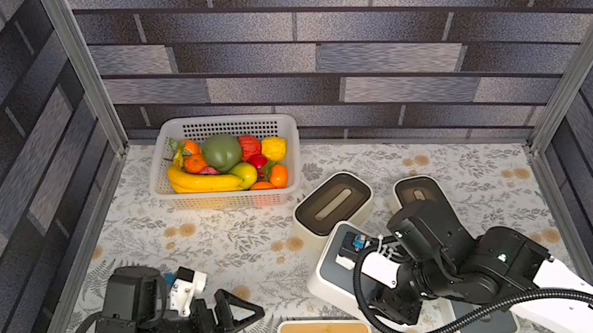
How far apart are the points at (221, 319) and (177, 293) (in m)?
0.109
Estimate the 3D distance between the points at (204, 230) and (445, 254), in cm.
68.0
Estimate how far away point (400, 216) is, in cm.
56.0
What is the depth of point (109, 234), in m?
1.041
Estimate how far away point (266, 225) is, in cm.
106.0
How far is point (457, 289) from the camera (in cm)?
50.8
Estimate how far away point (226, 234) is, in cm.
104.2
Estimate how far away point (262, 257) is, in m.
1.005
